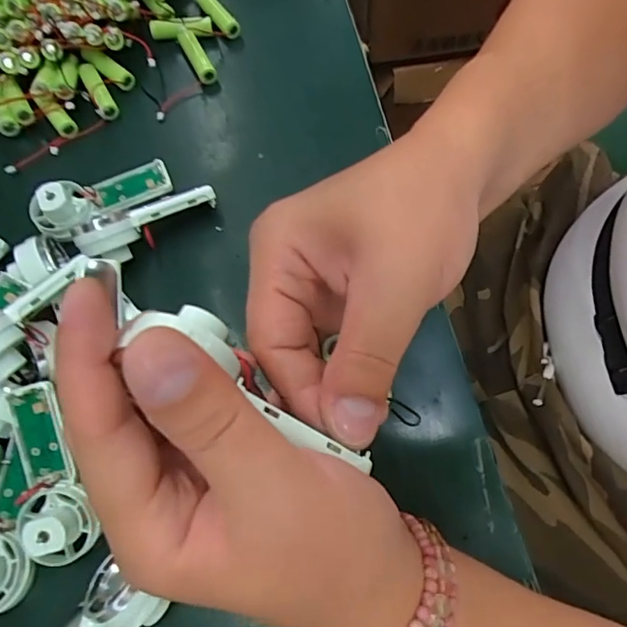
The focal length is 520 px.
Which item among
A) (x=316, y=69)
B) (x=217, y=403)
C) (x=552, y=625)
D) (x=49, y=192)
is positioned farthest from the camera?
(x=316, y=69)

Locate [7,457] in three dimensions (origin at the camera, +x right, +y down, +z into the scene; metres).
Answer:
(-0.173, 0.081, 0.292)

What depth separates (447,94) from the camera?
242 millimetres

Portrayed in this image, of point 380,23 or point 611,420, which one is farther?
point 380,23

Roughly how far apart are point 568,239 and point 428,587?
1.122 ft

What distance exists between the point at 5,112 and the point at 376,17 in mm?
355

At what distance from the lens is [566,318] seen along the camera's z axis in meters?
0.397

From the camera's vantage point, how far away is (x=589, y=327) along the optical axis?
0.376 meters

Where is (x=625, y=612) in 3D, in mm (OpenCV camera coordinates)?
(231, 221, 383)

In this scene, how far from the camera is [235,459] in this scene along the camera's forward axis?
13.6cm

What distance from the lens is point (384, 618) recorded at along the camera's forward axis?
16.5 centimetres

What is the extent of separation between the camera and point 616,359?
0.353m

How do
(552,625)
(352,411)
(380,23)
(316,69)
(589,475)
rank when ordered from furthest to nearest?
(380,23)
(316,69)
(589,475)
(552,625)
(352,411)

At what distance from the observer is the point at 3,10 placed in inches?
15.46

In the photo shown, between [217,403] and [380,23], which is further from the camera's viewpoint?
[380,23]

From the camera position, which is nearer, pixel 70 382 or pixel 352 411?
pixel 70 382

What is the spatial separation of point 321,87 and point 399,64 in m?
0.227

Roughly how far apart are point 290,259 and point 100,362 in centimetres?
7.4

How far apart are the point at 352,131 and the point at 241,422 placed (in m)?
0.303

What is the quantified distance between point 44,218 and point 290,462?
0.941 ft

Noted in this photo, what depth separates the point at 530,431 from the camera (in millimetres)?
427

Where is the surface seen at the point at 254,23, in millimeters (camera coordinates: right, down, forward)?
(-50, -244, 435)

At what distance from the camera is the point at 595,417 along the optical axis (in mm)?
369
